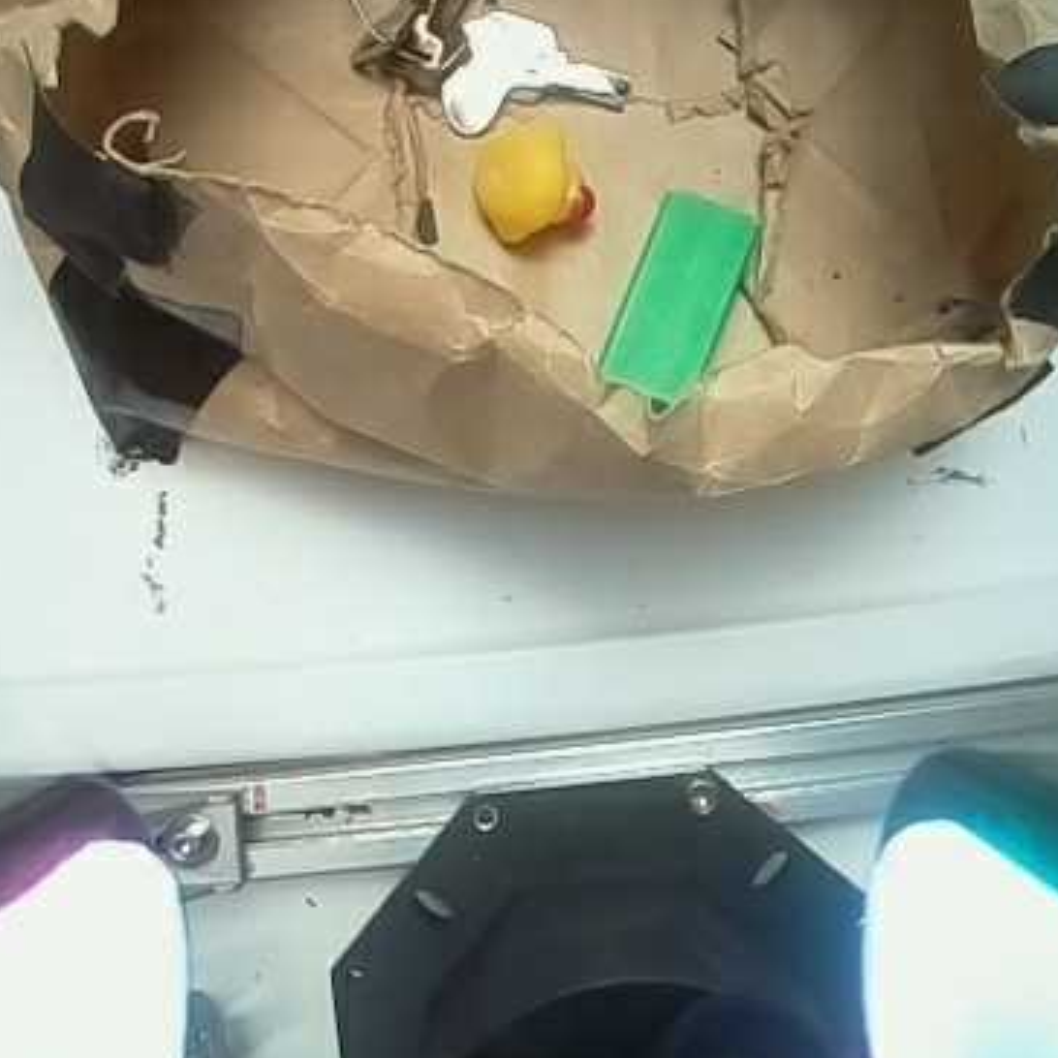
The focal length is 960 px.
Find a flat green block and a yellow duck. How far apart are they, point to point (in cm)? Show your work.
Flat green block: pixel (672, 295), depth ≈ 27.6 cm
Yellow duck: pixel (530, 184), depth ≈ 27.1 cm
Difference across the image ≈ 5.1 cm
Depth difference = 27.6 − 27.1 = 0.5 cm
Total distance = √(difference across the image² + depth difference²) = √(5.1² + 0.5²) = 5.1 cm
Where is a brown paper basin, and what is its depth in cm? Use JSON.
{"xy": [388, 344], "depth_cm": 19.0}
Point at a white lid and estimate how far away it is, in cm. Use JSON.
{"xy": [565, 603], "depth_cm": 28.3}
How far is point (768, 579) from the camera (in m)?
0.281
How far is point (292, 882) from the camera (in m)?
0.280
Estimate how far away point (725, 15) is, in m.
0.292
